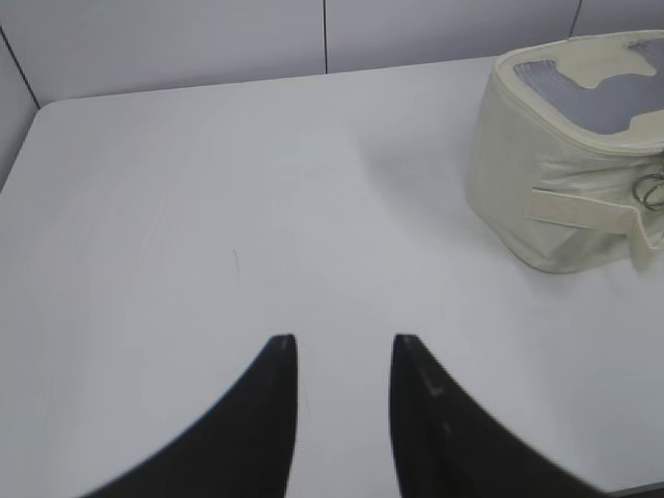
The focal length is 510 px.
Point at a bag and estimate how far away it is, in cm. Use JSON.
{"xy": [565, 181], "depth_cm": 39.2}
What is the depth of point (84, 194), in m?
0.537
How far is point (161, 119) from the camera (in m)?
0.631
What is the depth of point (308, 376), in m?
0.389
